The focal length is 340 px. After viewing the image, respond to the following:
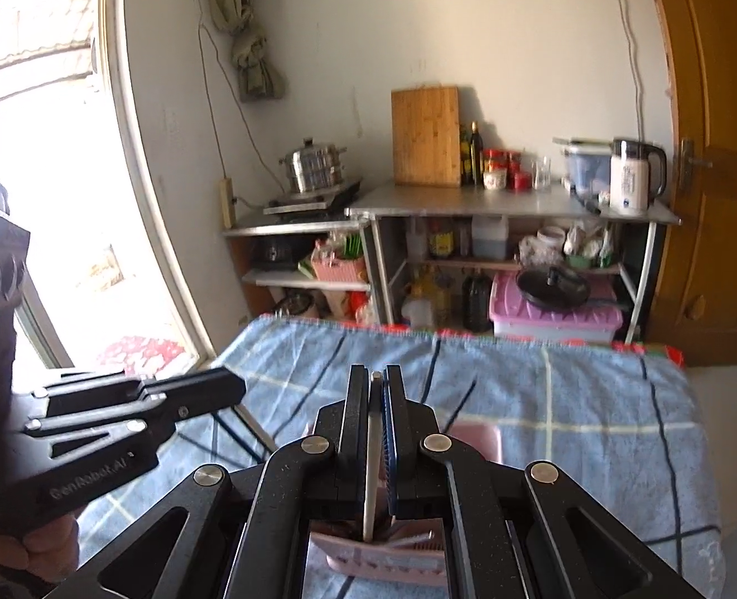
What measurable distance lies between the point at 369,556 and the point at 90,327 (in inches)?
134.39

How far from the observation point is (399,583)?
0.236 meters

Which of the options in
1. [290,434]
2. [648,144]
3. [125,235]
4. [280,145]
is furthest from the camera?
[125,235]

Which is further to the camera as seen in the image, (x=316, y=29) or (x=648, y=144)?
(x=316, y=29)

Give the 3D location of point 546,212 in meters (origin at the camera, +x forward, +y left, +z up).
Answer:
(0.977, -0.574, 0.276)

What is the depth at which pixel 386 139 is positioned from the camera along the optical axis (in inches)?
58.67

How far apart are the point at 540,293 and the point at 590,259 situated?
1.125 ft

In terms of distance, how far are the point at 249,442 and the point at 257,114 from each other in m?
1.667

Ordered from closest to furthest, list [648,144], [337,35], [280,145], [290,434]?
[290,434] → [648,144] → [337,35] → [280,145]

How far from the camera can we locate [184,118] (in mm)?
1174

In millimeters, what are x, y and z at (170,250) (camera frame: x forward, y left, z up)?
(1280, 841, 204)

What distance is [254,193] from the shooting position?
1623 mm

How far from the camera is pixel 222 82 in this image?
4.217ft

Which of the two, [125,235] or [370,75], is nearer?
[370,75]

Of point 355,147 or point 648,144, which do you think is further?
point 355,147

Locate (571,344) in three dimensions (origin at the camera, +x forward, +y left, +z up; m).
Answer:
(0.459, -0.312, -0.071)

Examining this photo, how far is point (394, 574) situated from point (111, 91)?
1637 mm

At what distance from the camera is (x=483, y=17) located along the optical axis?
40.30 inches

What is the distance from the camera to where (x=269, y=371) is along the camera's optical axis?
545 millimetres

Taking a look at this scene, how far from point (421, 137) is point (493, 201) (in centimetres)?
47.9

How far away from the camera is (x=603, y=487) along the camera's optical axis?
0.263 m

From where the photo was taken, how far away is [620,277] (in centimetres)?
119.7

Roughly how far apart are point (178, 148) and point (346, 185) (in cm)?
75.8
